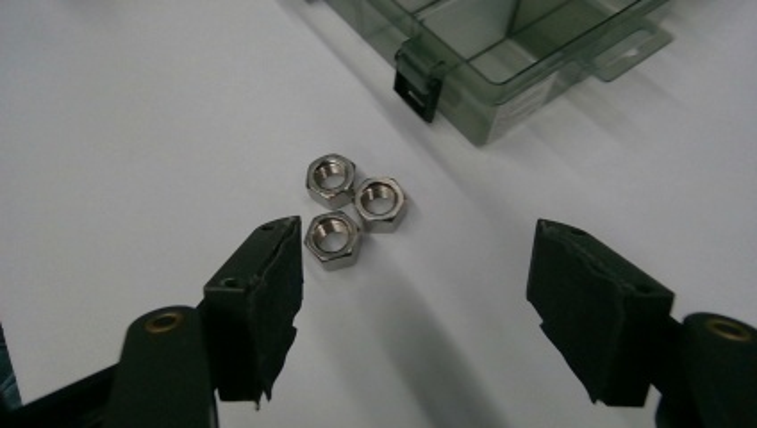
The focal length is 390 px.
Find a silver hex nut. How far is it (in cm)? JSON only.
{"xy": [329, 182], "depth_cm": 17.9}
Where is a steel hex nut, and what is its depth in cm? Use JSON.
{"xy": [379, 195], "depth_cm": 17.3}
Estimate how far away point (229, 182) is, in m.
0.18
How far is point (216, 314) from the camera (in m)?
0.07
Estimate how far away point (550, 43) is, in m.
0.21
